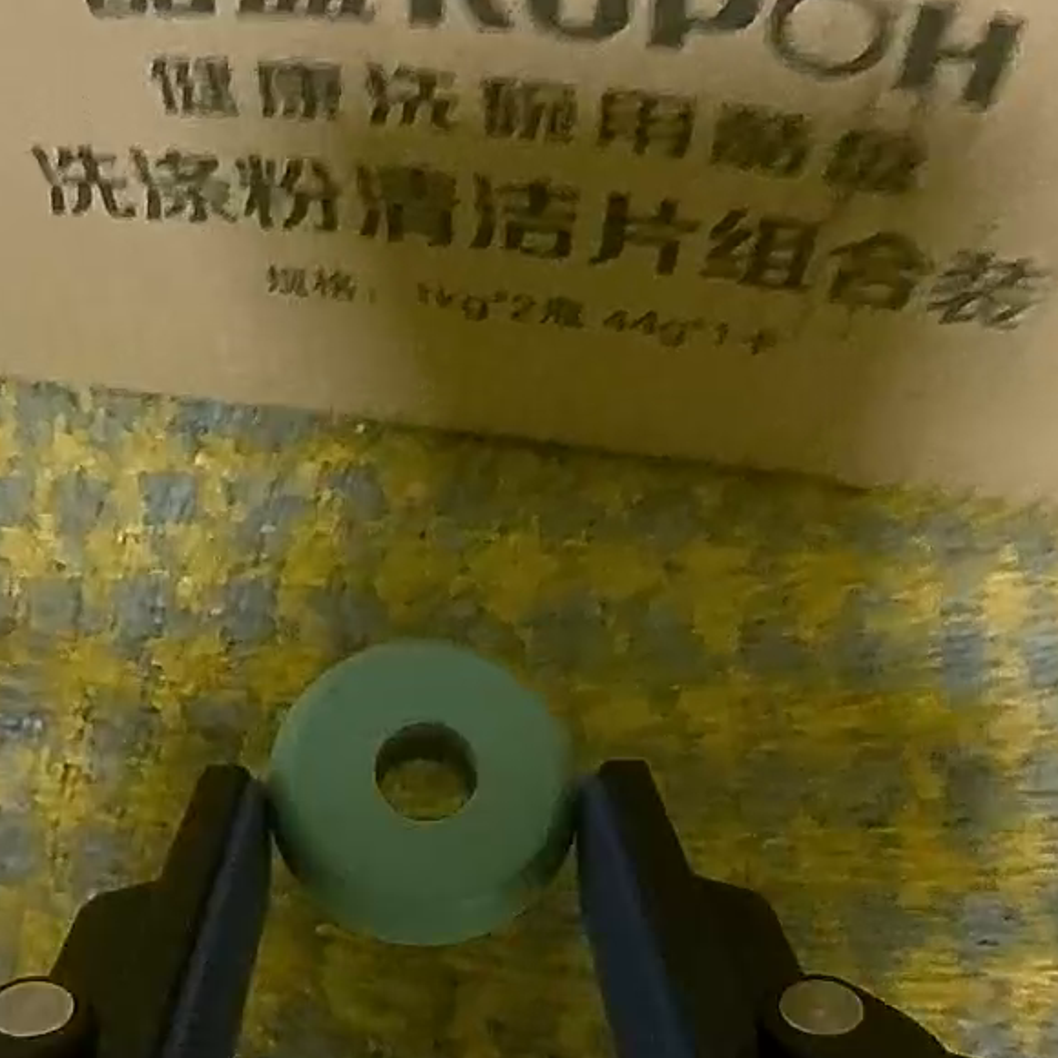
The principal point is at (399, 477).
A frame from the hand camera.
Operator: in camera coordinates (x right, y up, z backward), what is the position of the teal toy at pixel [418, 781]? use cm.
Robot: (0.0, -3.2, -12.8)
